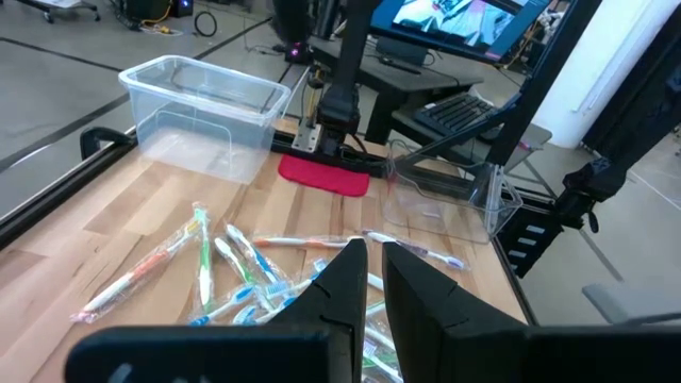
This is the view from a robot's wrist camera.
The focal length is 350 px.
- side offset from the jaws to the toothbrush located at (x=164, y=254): left 25.0 cm
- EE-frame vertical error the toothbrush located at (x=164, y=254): down 17.6 cm
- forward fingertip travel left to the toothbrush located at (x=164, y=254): 30.4 cm
